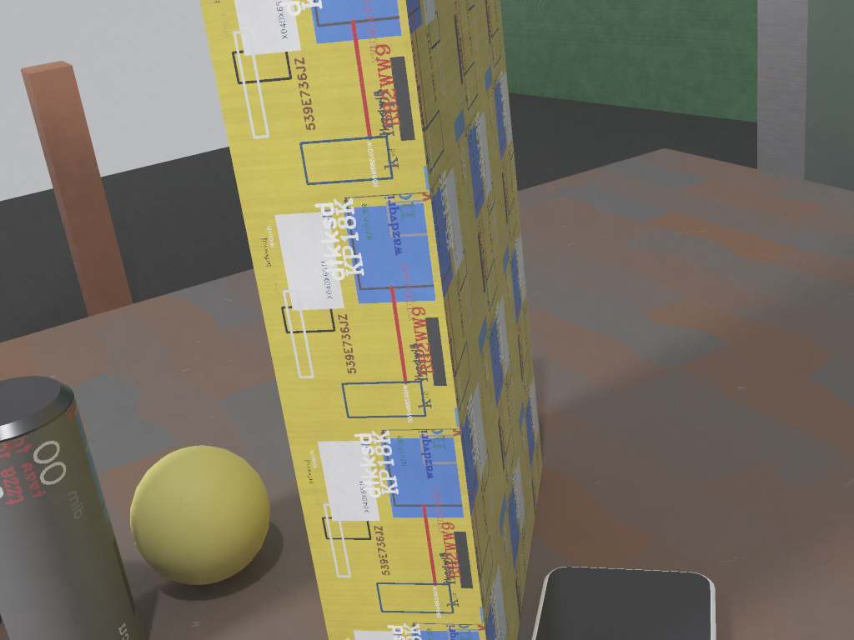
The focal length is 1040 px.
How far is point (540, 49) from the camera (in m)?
5.051
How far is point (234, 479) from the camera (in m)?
0.490
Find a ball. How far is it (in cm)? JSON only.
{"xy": [199, 515], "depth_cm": 47.5}
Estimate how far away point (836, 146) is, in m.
2.018
